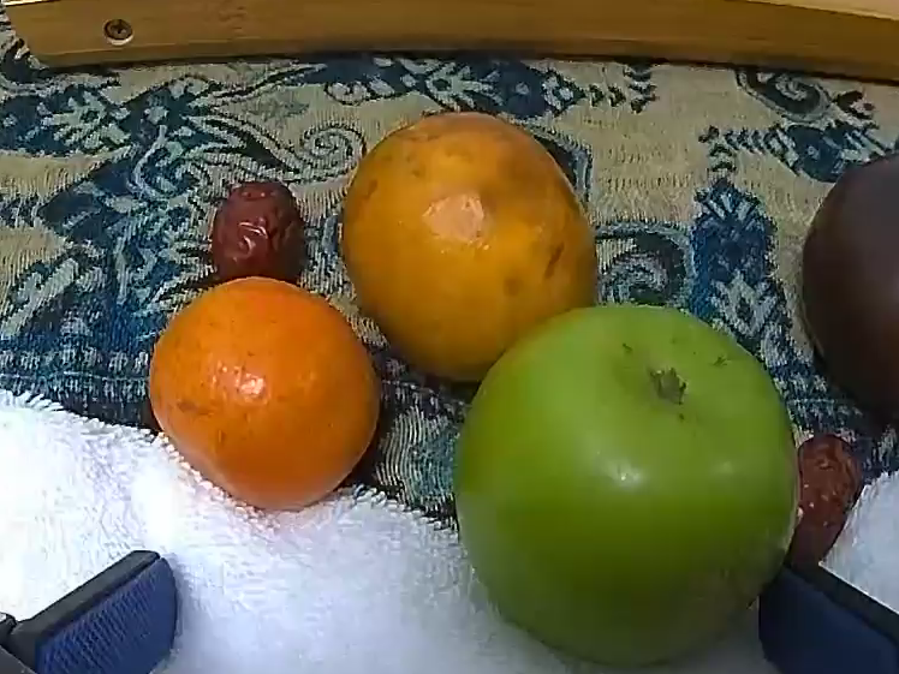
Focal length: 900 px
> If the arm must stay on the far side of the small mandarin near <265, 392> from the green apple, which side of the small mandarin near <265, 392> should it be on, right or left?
left
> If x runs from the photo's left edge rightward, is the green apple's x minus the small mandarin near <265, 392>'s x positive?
yes
